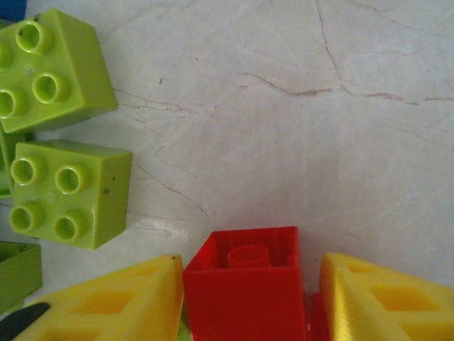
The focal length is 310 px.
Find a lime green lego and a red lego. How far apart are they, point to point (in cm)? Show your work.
Lime green lego: at (55, 80), depth: about 9.1 cm
Red lego: at (243, 278), depth: about 7.9 cm
Offset across the image: about 7.8 cm
Depth offset = 9.1 - 7.9 = 1.2 cm
Straight-line distance = sqrt(offset across the image^2 + depth offset^2) = sqrt(7.8^2 + 1.2^2) = 7.9 cm
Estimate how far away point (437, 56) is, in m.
0.10
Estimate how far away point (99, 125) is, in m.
0.12
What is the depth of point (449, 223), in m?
0.10
